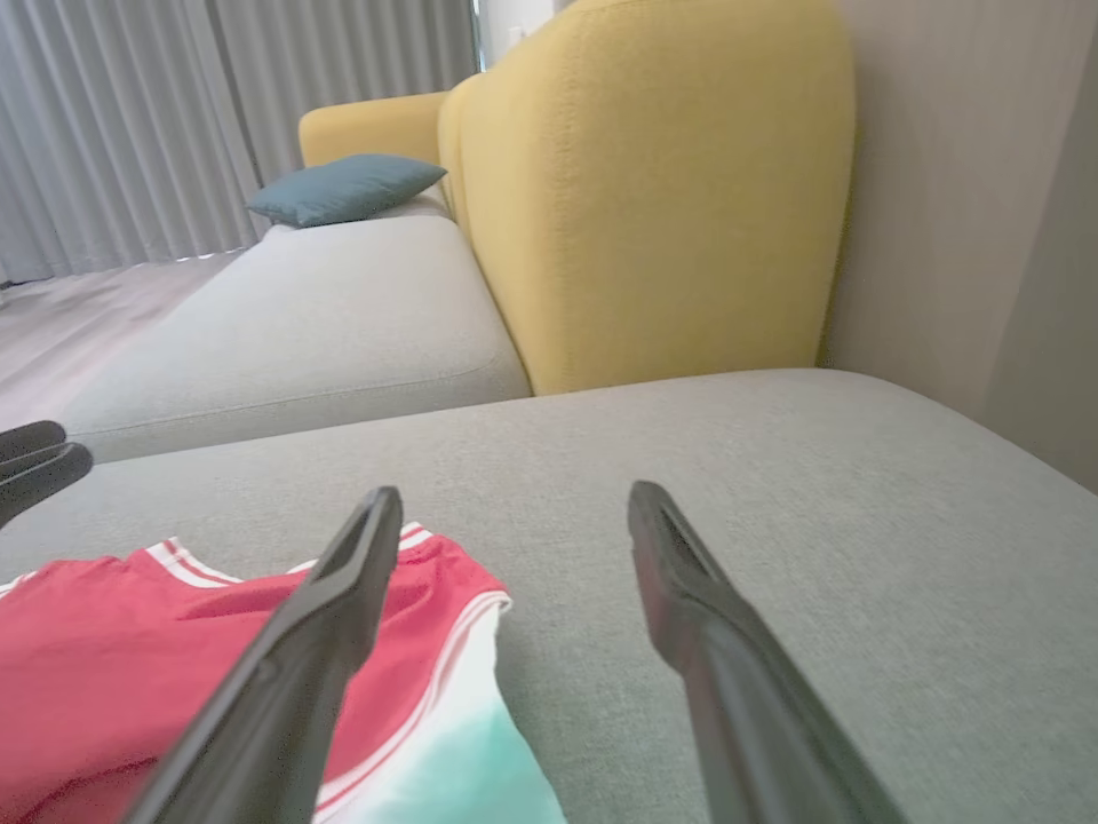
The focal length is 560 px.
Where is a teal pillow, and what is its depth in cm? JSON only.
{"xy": [336, 192], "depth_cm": 157.0}
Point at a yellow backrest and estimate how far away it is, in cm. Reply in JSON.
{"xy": [646, 141], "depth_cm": 48.2}
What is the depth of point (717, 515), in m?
0.307
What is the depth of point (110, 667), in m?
0.216
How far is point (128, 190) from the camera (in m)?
3.275
